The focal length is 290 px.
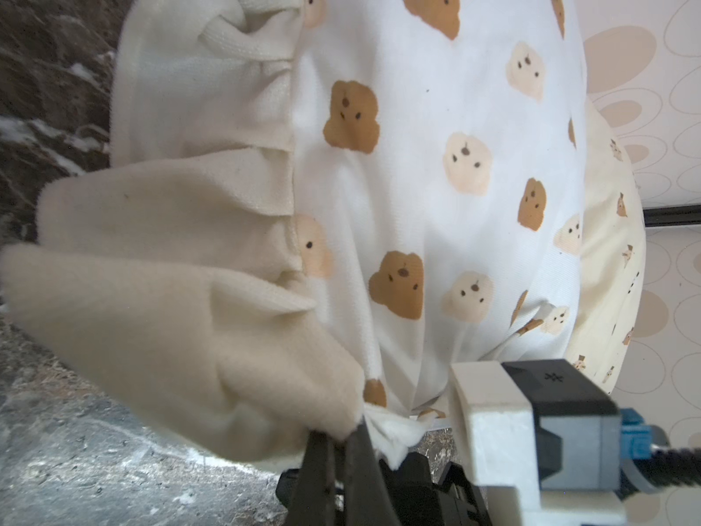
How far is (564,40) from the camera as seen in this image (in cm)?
20.2

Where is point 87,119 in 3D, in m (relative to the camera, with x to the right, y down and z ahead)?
(-0.131, -0.067, 0.140)

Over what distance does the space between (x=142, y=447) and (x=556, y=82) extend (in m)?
0.32

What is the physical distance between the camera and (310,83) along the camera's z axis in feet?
0.42

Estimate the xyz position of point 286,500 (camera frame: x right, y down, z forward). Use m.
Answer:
(-0.032, 0.110, 0.145)

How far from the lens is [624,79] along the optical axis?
0.47 metres

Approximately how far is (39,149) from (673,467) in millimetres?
276

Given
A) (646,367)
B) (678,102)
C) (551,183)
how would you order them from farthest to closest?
(646,367), (678,102), (551,183)

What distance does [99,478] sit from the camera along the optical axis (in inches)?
5.76

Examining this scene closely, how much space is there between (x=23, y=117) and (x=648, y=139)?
32.33 inches

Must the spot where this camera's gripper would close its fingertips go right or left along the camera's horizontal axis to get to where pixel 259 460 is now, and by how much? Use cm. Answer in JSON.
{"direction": "left", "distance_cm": 2.4}

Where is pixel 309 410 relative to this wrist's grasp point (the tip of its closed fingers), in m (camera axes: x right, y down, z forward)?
(-0.007, -0.013, -0.017)

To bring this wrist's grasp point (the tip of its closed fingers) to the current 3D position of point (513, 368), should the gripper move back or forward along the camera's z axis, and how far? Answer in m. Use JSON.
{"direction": "forward", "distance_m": 0.020}

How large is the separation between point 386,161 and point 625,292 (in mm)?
479

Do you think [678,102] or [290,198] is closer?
[290,198]

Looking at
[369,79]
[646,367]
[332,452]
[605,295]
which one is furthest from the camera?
[646,367]

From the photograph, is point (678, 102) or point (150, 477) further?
point (678, 102)

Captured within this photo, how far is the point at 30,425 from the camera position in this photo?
0.424ft

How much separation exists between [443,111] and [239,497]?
0.25m

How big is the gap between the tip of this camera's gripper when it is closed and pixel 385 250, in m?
0.07

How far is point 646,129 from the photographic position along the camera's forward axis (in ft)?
1.77

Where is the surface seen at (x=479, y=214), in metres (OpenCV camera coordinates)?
(0.069, -0.024, 0.162)

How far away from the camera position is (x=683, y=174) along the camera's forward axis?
0.60m

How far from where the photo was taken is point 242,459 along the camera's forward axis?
0.291 feet

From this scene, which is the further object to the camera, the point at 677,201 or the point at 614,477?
the point at 677,201

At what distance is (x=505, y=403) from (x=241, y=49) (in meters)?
0.17

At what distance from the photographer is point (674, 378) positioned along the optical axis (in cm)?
61.2
